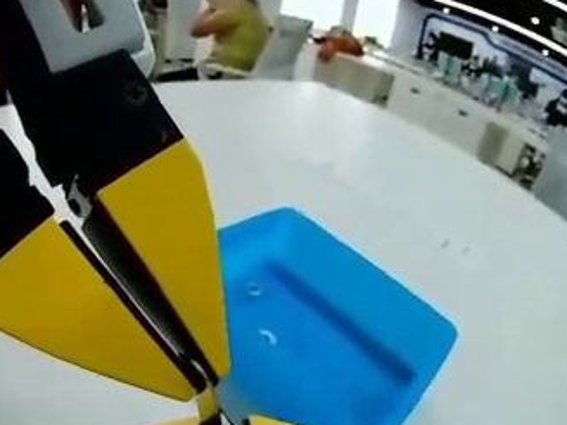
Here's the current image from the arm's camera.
| farthest of the point at (355, 353) and the point at (61, 374) | the point at (355, 353) |
| farthest of the point at (412, 19) and the point at (415, 306) | the point at (412, 19) |
| nearest pick (the point at (484, 95), the point at (348, 315)) | the point at (348, 315) |
| the point at (452, 317) camera range | 31.4 centimeters |
| the point at (484, 95) ↔ the point at (452, 317) distance | 504.5 centimeters |
